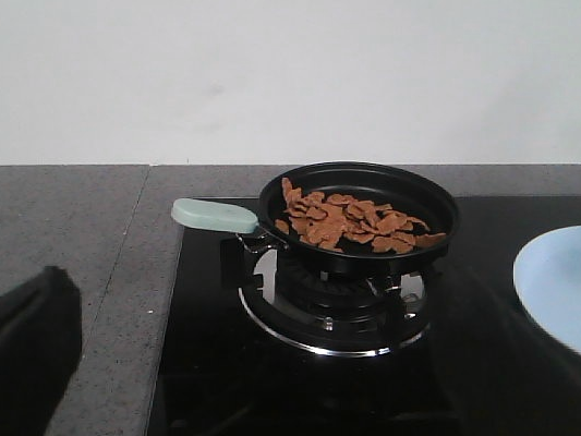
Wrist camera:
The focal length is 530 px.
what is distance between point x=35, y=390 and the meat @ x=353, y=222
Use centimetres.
Roughly 39.0 cm in a straight line.
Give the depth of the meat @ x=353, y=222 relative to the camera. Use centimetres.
The meat @ x=353, y=222 sits about 46.0 cm away.
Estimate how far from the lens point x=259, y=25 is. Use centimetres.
The depth is 62.4 cm.
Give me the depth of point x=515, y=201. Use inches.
Around 25.8 in.
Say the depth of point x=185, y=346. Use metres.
The camera is 0.422 m from point x=185, y=346.
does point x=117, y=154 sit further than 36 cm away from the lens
yes
